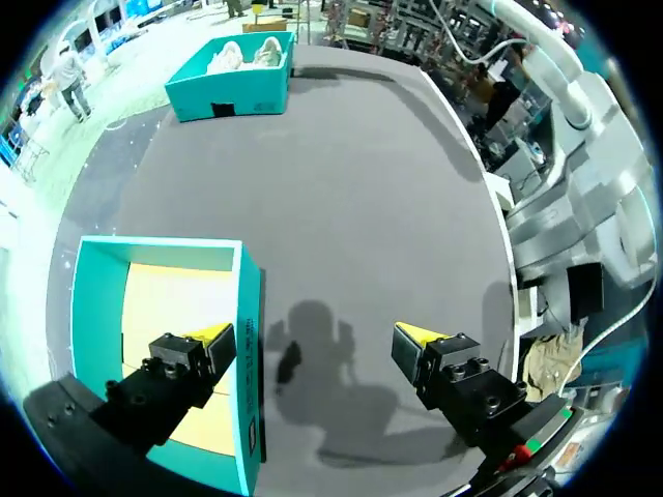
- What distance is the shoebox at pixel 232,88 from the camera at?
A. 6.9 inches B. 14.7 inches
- B
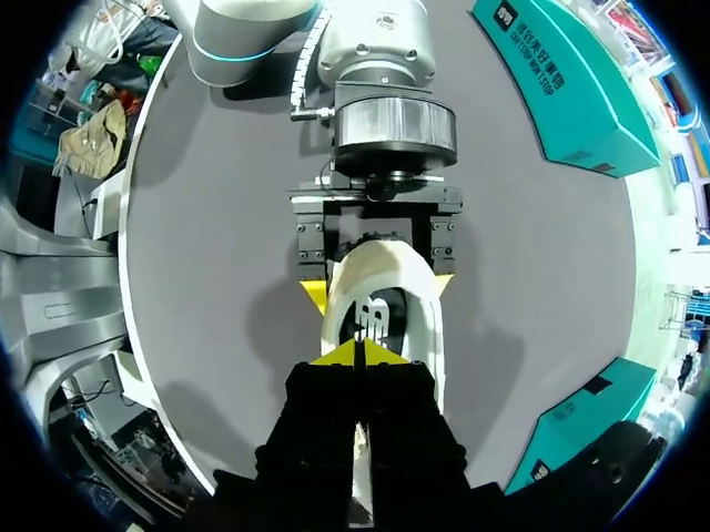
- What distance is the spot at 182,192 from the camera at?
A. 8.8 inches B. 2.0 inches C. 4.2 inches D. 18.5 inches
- A
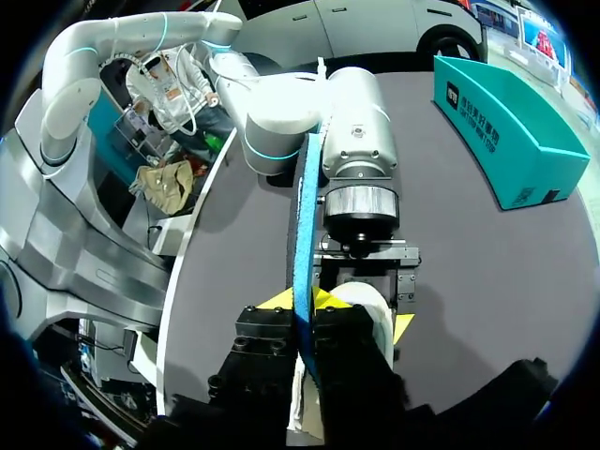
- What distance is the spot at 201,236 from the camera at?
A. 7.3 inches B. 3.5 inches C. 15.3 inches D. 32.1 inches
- C
